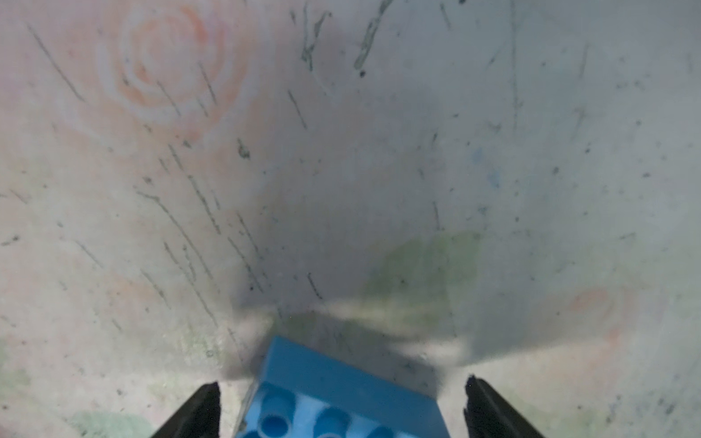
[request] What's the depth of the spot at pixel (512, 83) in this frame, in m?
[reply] ~0.088 metres.
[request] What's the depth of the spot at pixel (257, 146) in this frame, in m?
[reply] ~0.087 metres.
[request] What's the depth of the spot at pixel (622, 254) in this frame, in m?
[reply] ~0.104 metres.
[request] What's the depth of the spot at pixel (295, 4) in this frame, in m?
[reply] ~0.080 metres.
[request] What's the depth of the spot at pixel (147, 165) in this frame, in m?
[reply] ~0.086 metres.
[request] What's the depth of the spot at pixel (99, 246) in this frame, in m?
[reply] ~0.091 metres.
